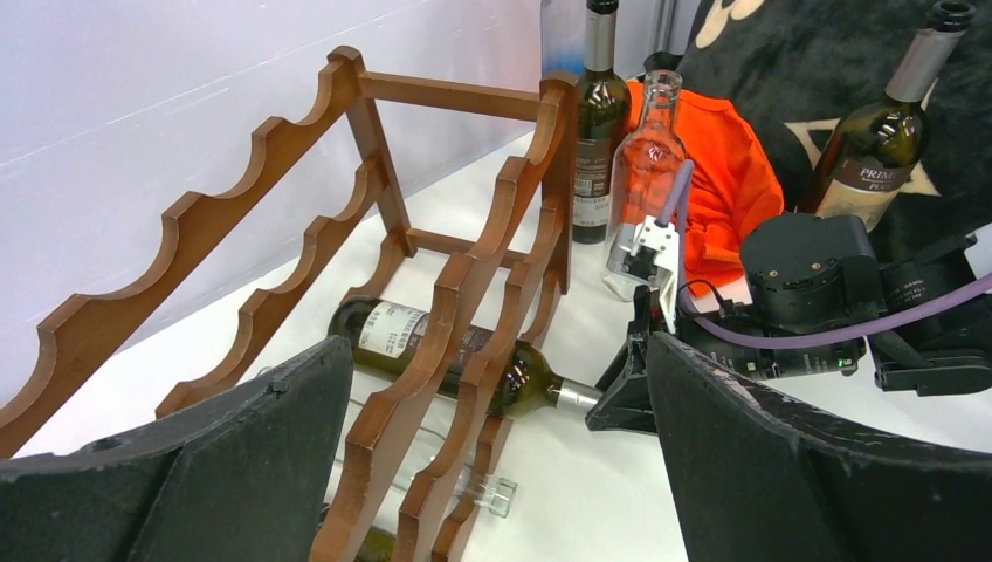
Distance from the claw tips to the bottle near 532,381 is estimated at 301 mm.
